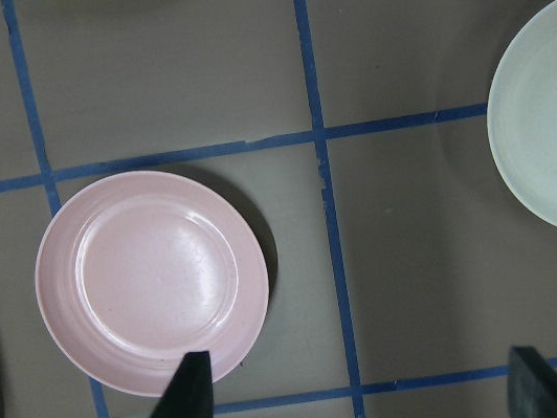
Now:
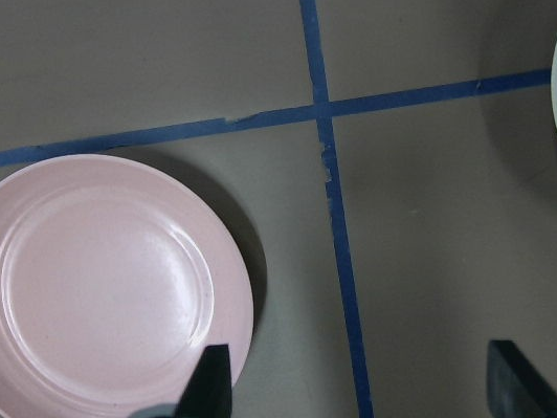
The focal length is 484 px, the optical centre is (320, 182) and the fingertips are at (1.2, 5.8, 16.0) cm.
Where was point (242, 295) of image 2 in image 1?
[259, 275]
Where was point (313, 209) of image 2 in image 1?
[312, 209]
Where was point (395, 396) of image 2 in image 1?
[375, 352]
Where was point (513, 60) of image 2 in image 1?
[462, 96]
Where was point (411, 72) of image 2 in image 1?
[386, 106]
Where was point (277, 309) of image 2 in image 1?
[286, 286]
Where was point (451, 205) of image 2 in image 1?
[417, 206]
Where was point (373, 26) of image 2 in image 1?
[356, 71]
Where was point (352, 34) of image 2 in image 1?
[341, 77]
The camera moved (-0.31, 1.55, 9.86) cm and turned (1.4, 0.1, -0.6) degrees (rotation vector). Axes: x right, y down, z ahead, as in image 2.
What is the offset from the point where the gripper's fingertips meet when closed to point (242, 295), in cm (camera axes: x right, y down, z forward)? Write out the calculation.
Same point in image 1: (259, 275)
Lens distortion: small
Without the rotation = (259, 275) rotated by (-1.4, -0.1, 0.6) degrees = (257, 287)
Shift in x = 257 - 242 = 15 px
Pixels from centre = 257 - 320 = -63 px
Depth = (focal length · move right - pixels from centre · move ahead) / shift = (484 · (-0.31) - (-63) · 9.86) / 15 = (-150.04 - (-621.18)) / 15 = 471.14 / 15 = 31.4 cm
Right of the camera = (x - centre x) · depth / focal length = (242 - 320) · 31.4 / 484 = -5.1 cm
Down from the camera = (y - centre y) · depth / focal length = (295 - 182) · 31.4 / 484 = 7.3 cm
From the fingertips = (right, down, depth) - fingertips = (-5.1, 7.3, 31.4) - (1.2, 5.8, 16.0) = (-6.3, 1.5, 15.4) cm
Would the fingertips close on that exact spot? no
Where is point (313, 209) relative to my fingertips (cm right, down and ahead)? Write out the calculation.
Same point in image 1: (312, 209)
Lens distortion: small
Without the rotation = (312, 209) rotated by (-1.4, -0.1, 0.6) degrees = (311, 221)
Shift in y = 221 - 209 = 12 px
Pixels from centre = 221 - 182 = 39 px
Depth = (focal length · move down - pixels from centre · move ahead) / shift = (484 · 1.55 - 39 · 9.86) / 12 = (750.2 - 384.54) / 12 = 365.66 / 12 = 30.5 cm
Right of the camera = (x - centre x) · depth / focal length = (313 - 320) · 30.5 / 484 = -0.4 cm
Down from the camera = (y - centre y) · depth / focal length = (209 - 182) · 30.5 / 484 = 1.7 cm
From the fingertips = (right, down, depth) - fingertips = (-0.4, 1.7, 30.5) - (1.2, 5.8, 16.0) = (-1.6, -4.1, 14.5) cm
Would the fingertips close on that exact spot? no
